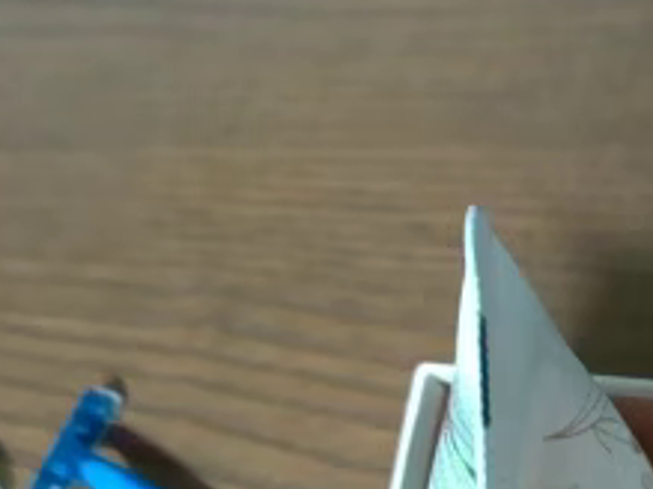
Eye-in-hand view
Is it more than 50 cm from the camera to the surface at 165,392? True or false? false
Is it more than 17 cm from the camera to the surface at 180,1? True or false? true
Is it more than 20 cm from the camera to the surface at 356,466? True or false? true
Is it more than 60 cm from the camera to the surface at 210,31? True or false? false
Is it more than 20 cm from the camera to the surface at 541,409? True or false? false
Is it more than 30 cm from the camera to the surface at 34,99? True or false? true
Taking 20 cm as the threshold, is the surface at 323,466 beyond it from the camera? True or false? true
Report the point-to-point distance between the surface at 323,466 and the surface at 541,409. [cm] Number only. 22.7
